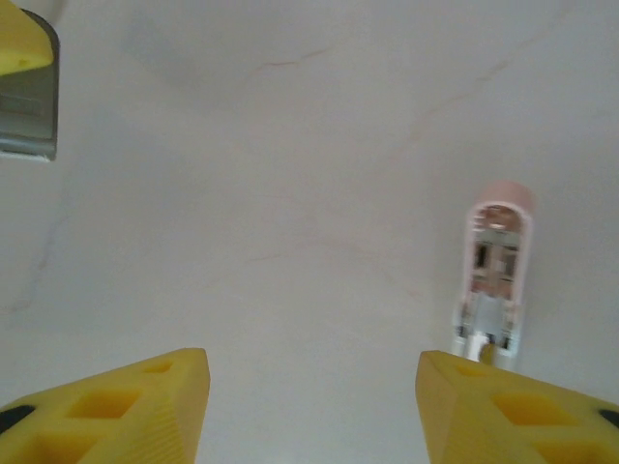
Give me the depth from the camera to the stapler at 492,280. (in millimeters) Approx. 168mm
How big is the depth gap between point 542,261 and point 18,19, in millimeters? Approx. 31mm
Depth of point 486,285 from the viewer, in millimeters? Approx. 171mm
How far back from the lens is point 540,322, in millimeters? Approx. 181mm
